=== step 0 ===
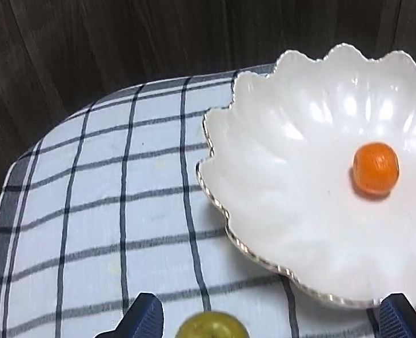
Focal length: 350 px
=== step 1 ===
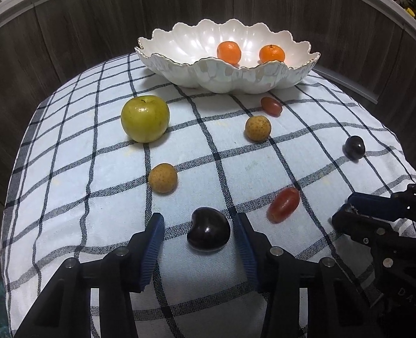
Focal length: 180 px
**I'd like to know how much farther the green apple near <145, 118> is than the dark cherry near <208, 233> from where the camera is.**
4.4 centimeters

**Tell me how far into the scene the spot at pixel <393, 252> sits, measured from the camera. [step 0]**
23.9 centimeters

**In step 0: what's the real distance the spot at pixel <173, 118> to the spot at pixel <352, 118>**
19.7 centimeters

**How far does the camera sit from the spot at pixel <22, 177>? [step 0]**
36.7 centimeters

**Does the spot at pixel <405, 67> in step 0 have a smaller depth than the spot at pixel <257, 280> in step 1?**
no

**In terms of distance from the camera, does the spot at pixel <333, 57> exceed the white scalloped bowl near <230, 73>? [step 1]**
yes

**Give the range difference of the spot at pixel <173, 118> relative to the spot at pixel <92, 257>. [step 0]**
11.2 centimeters

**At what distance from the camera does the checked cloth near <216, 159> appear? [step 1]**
16.2 centimeters

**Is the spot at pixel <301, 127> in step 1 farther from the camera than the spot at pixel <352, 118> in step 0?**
no

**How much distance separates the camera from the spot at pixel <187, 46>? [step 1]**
30.3 centimeters

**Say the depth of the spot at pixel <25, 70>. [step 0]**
47.1 centimeters

